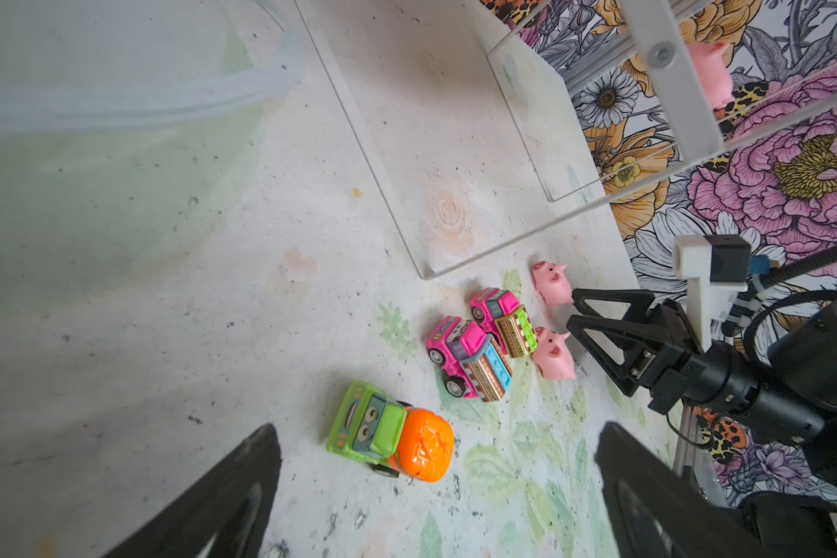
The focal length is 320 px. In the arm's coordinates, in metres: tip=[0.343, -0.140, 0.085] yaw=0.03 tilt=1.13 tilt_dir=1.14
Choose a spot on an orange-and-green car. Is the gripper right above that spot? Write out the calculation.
Orange-and-green car: pixel (383, 433)
Where the gripper would land: (329, 445)
Gap right in the image: about 0.013 m
Gap up in the image: about 0.004 m
Image right, in the arm's axes = (cos(yaw), sin(yaw)) = (cos(0.03), sin(0.03)) = (1.000, 0.030)
Image up, in the arm's axes = (-sin(yaw), cos(yaw)) = (-0.030, 1.000)
Move = gap right * image right + gap up * image up = 0.013 * (1.000, 0.030) + 0.004 * (-0.030, 1.000) = (0.013, 0.004) m
Goal = tip + move = (0.343, -0.140) + (0.013, 0.004) = (0.356, -0.136) m
Distance to move = sqrt(0.013^2 + 0.004^2) = 0.014 m
Lined up (within 0.02 m)? 0.014 < 0.02, so yes
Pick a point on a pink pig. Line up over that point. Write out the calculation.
Pink pig: pixel (552, 358)
Where the gripper would land: (329, 445)
Gap right in the image: about 0.191 m
Gap up in the image: about 0.058 m
Image right, in the arm's axes = (cos(yaw), sin(yaw)) = (cos(0.03), sin(0.03)) = (1.000, 0.030)
Image up, in the arm's axes = (-sin(yaw), cos(yaw)) = (-0.030, 1.000)
Move = gap right * image right + gap up * image up = 0.191 * (1.000, 0.030) + 0.058 * (-0.030, 1.000) = (0.189, 0.064) m
Goal = tip + move = (0.343, -0.140) + (0.189, 0.064) = (0.532, -0.076) m
Distance to move = sqrt(0.189^2 + 0.064^2) = 0.200 m
Lined up before moving (within 0.02 m)? 0.200 >= 0.02, so no
